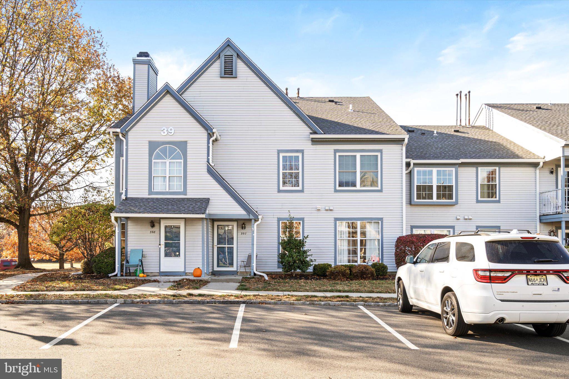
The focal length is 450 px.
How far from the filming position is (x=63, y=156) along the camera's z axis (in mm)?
25844

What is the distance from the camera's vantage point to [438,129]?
2545 cm

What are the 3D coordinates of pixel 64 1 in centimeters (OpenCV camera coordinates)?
(-1167, -998, 2369)

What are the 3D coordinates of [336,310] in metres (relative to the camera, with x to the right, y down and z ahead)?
(1.26, 2.96, 10.88)

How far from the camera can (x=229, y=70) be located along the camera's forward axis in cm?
2005

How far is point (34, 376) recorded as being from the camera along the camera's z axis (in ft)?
19.1

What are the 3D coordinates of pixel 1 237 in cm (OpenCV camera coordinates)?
(-2784, 471, 4391)

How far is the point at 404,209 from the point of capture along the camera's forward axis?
19656mm

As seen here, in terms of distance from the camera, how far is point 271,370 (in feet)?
19.9

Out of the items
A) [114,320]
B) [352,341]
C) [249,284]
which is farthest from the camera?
[249,284]

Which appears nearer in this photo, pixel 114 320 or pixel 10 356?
pixel 10 356

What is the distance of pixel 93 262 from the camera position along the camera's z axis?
17.7 meters

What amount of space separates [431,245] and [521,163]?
1426 cm

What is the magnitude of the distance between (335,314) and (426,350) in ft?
11.2

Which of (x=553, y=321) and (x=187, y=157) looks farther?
(x=187, y=157)

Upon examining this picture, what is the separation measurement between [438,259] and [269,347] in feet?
12.5

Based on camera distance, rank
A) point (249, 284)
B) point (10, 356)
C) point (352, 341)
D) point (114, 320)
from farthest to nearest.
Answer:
point (249, 284) > point (114, 320) > point (352, 341) > point (10, 356)

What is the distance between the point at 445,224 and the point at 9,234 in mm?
42798

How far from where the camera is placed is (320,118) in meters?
21.6

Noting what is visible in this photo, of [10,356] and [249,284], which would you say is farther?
[249,284]

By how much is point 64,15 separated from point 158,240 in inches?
565

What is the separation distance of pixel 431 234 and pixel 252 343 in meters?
13.5

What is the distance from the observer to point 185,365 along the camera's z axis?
6277 mm
